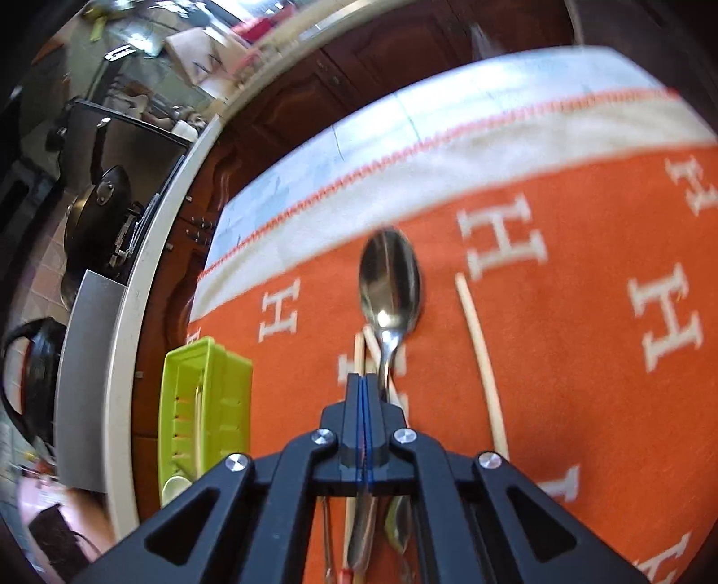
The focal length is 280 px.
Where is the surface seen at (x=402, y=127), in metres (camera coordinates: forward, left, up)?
(0.220, -0.041, 0.176)

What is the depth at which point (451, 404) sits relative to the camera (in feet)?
0.41

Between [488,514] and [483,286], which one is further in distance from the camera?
[483,286]

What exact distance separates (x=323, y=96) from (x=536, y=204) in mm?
719

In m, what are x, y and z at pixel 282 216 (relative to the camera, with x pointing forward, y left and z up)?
(0.266, 0.080, 0.097)

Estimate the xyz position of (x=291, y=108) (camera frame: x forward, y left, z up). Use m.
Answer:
(0.602, 0.191, 0.566)

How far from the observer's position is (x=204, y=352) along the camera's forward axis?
0.690 ft

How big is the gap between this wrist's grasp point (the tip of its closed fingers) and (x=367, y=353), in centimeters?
3.3

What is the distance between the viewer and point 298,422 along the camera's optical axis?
0.562 ft

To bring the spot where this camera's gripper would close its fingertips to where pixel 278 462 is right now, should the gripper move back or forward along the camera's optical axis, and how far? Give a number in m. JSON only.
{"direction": "back", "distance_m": 0.059}

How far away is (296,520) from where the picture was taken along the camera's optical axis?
46 mm

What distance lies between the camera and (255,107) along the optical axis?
577mm

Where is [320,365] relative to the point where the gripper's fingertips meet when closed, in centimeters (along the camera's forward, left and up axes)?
(4.7, 2.7, 0.0)

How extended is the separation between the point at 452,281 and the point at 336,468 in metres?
0.11

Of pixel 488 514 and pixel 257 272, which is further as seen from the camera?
pixel 257 272

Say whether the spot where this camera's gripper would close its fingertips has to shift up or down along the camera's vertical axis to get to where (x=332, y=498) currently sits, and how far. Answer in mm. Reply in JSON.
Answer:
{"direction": "down", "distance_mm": 78}

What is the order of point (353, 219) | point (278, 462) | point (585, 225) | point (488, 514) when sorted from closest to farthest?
point (488, 514), point (278, 462), point (585, 225), point (353, 219)

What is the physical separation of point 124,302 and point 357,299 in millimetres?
373

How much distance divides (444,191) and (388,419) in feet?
0.48

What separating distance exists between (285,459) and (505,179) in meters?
0.18

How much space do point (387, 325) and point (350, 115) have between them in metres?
0.75

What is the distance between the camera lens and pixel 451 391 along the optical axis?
0.13 metres

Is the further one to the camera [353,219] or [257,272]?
[257,272]

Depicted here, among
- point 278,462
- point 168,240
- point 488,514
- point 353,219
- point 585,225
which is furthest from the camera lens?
point 168,240

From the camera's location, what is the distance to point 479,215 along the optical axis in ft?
0.48

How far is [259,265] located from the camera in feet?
0.85

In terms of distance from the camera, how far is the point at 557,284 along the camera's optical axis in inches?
4.34
